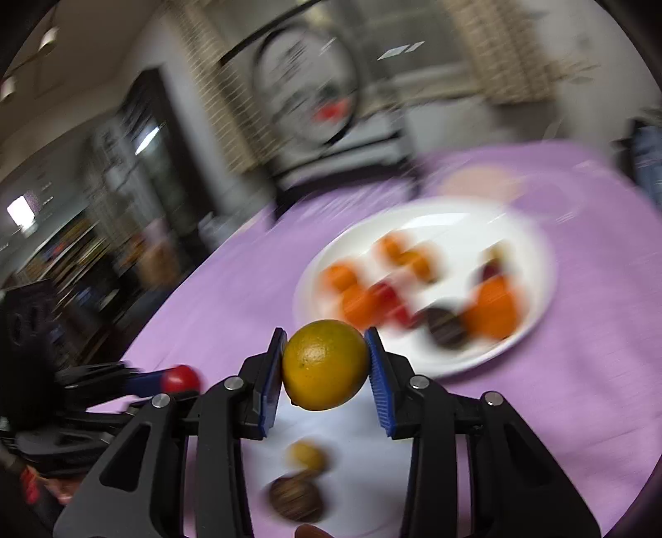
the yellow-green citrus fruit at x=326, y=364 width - 37 mm
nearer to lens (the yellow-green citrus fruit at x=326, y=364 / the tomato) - The yellow-green citrus fruit
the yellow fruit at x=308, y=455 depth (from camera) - 139 mm
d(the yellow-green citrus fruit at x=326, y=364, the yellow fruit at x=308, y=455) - 100 mm
